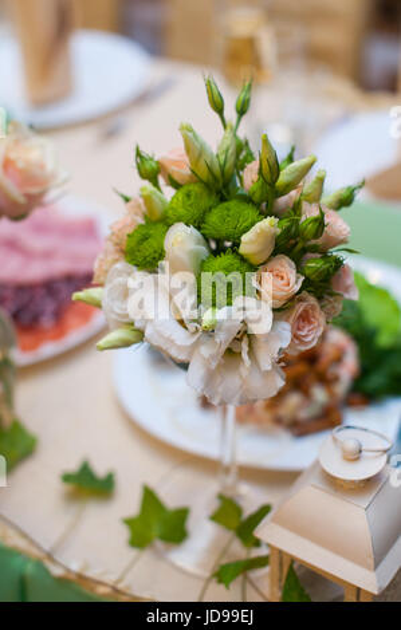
Query: what is distance of the vase stem to the camera
In centimetres, please. No need to be exact. Digits only.
Result: 93
Query: Tell me the distance from the viewpoint to the green flower bud at (200, 157). In centimetres, please. No need to be exact. Digits only.
Result: 78
Query: What's the distance from my viewpoint to the green chrysanthemum at (231, 220) in centimetres? No need to be exact. Digits only.
Result: 77
Query: Measure the green chrysanthemum at (231, 220) to pixel (216, 160), straight line. In centimetres, please. No need to be exact. Digits only.
Result: 5
Query: How far from the camera would you say the ivy leaf at (156, 522) is in centimetres? No need to be exact. Digits only.
Result: 93
Query: Quick one: depth of pixel (283, 303) in centimetres? No need to be exact. Digits only.
Result: 76
